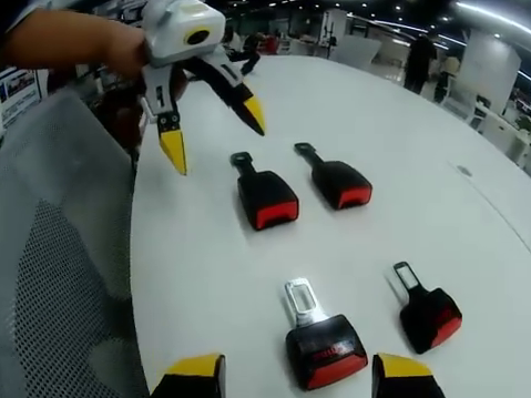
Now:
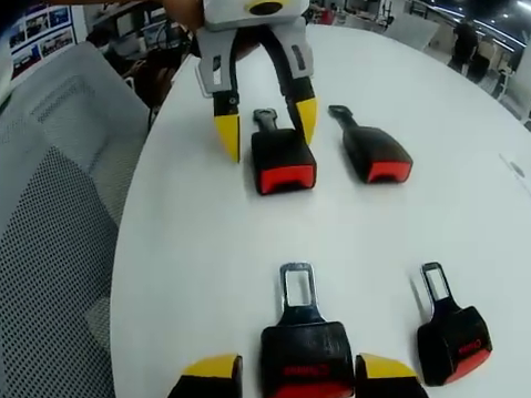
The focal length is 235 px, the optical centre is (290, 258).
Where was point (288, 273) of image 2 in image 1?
[291, 288]
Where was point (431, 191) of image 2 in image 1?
[390, 205]
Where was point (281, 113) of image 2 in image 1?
[254, 155]
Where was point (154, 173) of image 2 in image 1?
[151, 218]
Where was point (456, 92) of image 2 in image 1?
[402, 108]
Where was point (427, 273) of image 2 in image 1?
[398, 270]
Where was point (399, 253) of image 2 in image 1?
[373, 260]
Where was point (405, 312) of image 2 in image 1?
[386, 301]
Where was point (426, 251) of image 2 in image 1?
[393, 254]
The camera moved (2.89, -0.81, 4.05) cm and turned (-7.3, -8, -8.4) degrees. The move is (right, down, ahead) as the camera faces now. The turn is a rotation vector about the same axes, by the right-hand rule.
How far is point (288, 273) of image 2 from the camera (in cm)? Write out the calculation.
In image 1: (291, 288)
Lens distortion: small
With the camera's turn undone = (291, 288) rotated by (7.3, 8, 8.4) degrees = (322, 260)
Disparity in x = 322 − 288 = 34 px
Pixels from centre = 322 − 290 = 32 px
Depth = (focal length × move right − pixels from centre × move ahead) / disparity = (235 × 2.89 − 32 × 4.05) / 34 = (679.15 − 129.6) / 34 = 549.55 / 34 = 16.2 cm
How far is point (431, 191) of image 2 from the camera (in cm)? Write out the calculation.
In image 1: (390, 205)
Lens distortion: too large to triangulate
Depth ≈ 22.3 cm
